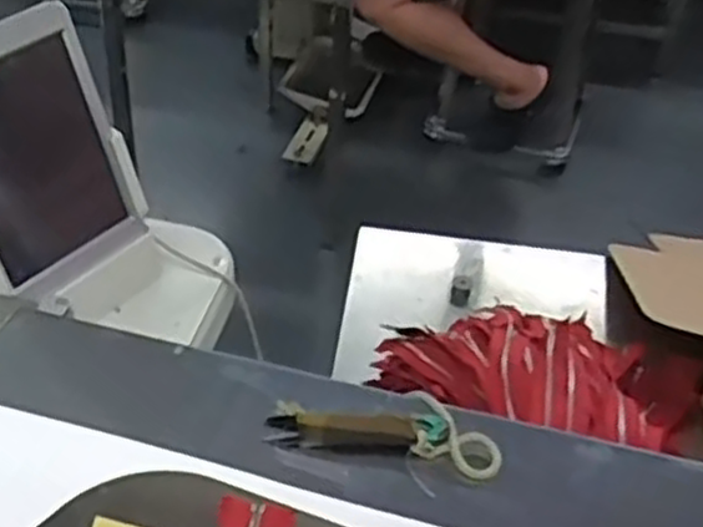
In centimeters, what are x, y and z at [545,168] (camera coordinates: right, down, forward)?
(48.6, -23.8, 234.4)

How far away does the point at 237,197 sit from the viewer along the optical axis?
7.204 ft

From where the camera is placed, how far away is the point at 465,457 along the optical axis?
525 mm

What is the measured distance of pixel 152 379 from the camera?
1.825 ft

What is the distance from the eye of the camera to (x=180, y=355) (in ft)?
1.887

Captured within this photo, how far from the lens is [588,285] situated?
1057 mm

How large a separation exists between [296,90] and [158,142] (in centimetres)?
43.3

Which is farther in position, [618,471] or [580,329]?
[580,329]

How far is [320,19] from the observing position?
8.129ft

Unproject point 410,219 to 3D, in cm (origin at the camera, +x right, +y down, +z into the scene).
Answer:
(14.8, -11.0, 232.3)

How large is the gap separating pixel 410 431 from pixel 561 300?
57.0cm

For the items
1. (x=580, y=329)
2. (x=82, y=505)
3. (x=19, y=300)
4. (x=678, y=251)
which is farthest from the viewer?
(x=678, y=251)

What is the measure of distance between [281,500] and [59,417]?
0.147 m

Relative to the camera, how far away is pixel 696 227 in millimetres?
2397

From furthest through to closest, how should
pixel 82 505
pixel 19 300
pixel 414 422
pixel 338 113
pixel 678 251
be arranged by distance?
pixel 338 113
pixel 678 251
pixel 19 300
pixel 414 422
pixel 82 505

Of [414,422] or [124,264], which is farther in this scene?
[124,264]

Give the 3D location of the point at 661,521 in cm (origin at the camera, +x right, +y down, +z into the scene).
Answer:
(16.8, 14.1, 50.8)

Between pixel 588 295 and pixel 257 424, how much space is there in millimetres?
621

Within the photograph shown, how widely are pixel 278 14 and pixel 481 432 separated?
7.012 feet

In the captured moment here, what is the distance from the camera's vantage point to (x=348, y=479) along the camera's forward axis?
1.670 feet

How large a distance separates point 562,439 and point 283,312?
1.429m

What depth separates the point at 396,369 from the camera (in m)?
0.870
